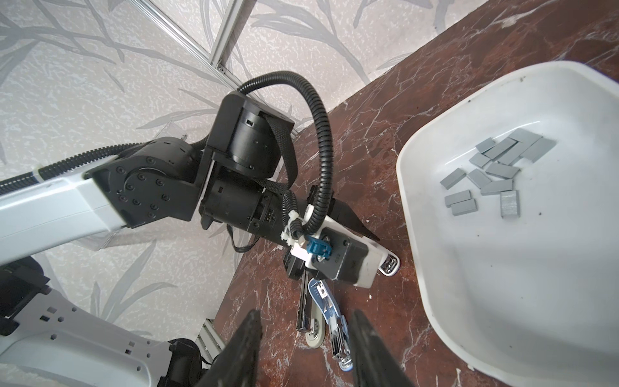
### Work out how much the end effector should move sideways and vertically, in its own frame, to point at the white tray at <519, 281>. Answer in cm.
right by 19.1 cm and down by 6.0 cm

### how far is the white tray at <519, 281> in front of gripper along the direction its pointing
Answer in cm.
7.4 cm

